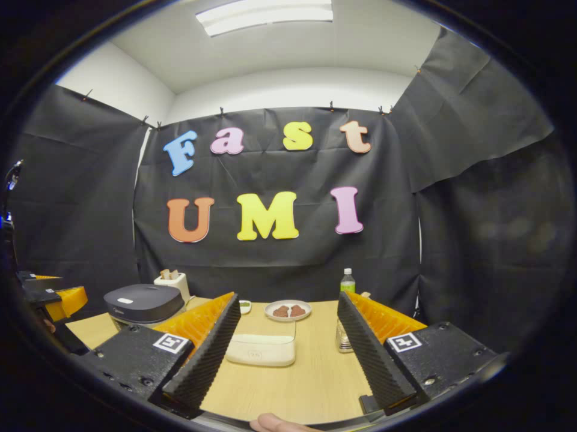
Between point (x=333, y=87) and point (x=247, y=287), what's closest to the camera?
Looking at point (x=333, y=87) and point (x=247, y=287), the camera sits closer to point (x=247, y=287).
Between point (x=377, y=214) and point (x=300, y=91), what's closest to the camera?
Looking at point (x=377, y=214) and point (x=300, y=91), the camera sits closer to point (x=377, y=214).
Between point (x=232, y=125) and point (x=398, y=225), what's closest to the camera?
Looking at point (x=232, y=125) and point (x=398, y=225), the camera sits closer to point (x=398, y=225).
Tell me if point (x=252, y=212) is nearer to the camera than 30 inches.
no
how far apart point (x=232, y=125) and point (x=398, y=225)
Straight-line distance, point (x=232, y=125) to point (x=398, y=225): 52.5 inches.
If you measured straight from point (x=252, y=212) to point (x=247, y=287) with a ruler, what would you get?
A straight line from point (x=252, y=212) to point (x=247, y=287) would be 19.6 inches long.
